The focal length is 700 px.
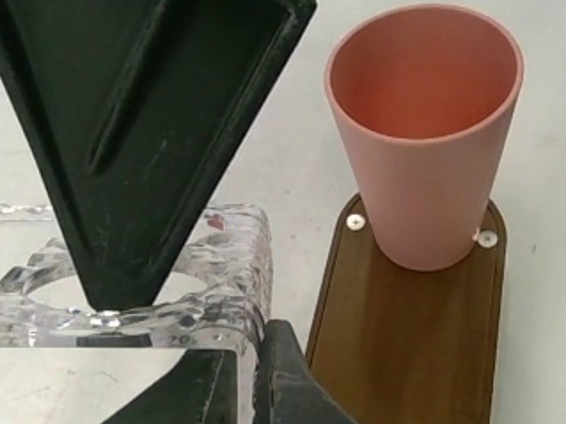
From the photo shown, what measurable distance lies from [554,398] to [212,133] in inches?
12.01

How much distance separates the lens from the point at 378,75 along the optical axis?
35.7 centimetres

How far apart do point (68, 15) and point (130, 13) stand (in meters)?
0.012

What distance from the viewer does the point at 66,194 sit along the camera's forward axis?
0.144 metres

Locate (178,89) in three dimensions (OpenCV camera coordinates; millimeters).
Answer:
(-20, -24, 137)

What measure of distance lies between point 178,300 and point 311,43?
462mm

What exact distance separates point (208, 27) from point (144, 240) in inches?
1.81

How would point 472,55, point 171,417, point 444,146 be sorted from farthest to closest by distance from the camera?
point 472,55 > point 444,146 > point 171,417

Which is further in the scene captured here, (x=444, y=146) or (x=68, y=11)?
(x=444, y=146)

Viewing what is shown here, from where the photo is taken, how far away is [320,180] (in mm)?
489

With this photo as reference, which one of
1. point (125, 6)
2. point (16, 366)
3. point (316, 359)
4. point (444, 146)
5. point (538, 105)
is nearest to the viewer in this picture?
point (125, 6)

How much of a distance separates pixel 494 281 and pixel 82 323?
0.316 meters

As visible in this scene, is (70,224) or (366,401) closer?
(70,224)

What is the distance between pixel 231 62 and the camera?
135 mm

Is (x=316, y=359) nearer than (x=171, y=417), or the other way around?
(x=171, y=417)

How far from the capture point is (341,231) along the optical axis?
1.403 feet

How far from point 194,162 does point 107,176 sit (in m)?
0.018

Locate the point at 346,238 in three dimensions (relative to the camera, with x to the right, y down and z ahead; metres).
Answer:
(0.039, 0.016, 0.424)

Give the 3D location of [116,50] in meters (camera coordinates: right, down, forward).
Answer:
(-0.032, -0.031, 0.135)

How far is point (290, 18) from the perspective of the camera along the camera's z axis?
0.415ft

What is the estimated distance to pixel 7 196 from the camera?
21.00 inches

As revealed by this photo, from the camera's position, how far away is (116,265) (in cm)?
15.0

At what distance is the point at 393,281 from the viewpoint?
40.3 cm
